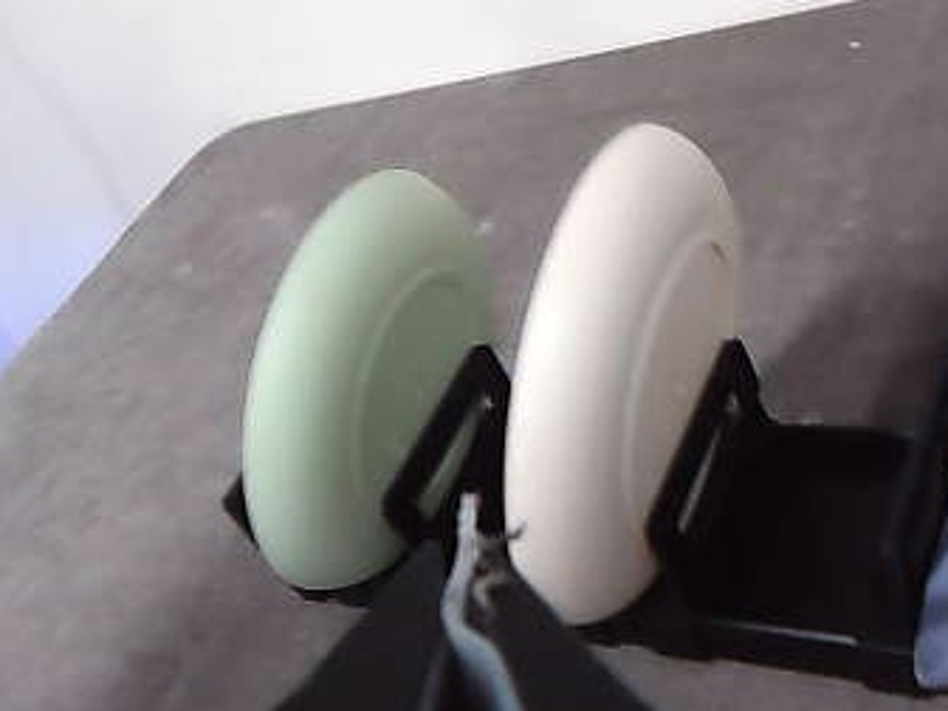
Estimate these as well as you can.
tool tip to the green plate at <379, 306> along axis (centimeters): 38.7
the green plate at <379, 306> L-R distance from jaws (centimeters): 3.4 left
